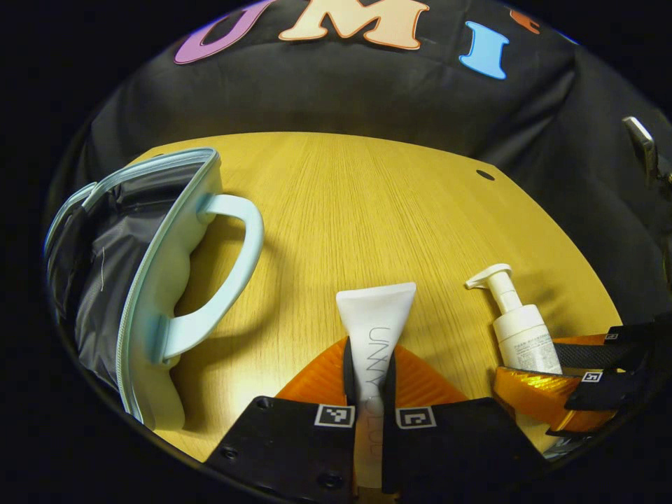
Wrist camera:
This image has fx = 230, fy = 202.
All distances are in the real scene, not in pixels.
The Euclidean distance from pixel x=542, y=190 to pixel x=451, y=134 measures 15 inches.
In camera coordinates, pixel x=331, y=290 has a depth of 7 inches.
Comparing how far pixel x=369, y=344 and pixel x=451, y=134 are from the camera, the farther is pixel x=451, y=134.
